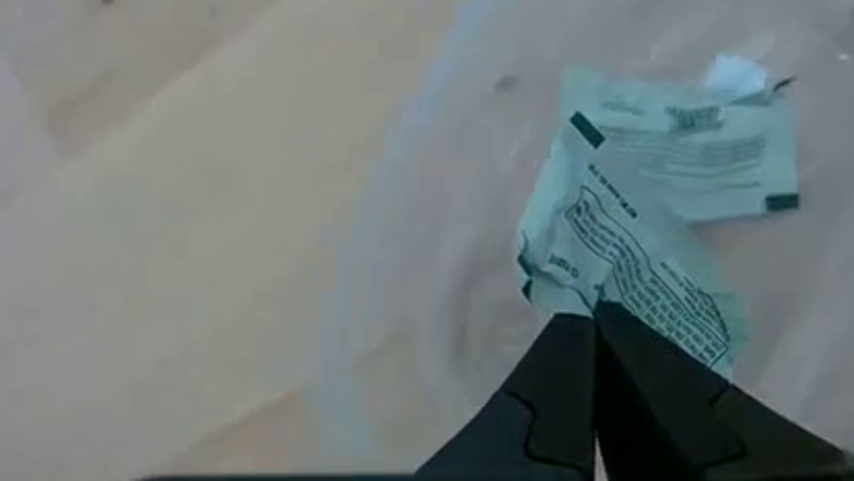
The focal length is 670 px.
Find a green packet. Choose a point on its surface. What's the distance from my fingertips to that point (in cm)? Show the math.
Where the fingertips would meet: at (585, 324), depth ≈ 11.0 cm
Green packet: at (704, 139), depth ≈ 15.1 cm
Forward = object depth - fingertip depth = 15.1 - 11.0 = 4.1 cm
Right of the fingertips ≈ 3.1 cm
Down from the fingertips ≈ -3.4 cm
Straight-line distance = sqrt(forward^2 + right^2 + down^2) = sqrt(4.1^2 + 3.1^2 + (-3.4)^2) = 6.2 cm
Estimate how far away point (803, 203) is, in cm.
15.1
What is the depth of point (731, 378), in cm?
15.0
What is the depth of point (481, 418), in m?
0.068
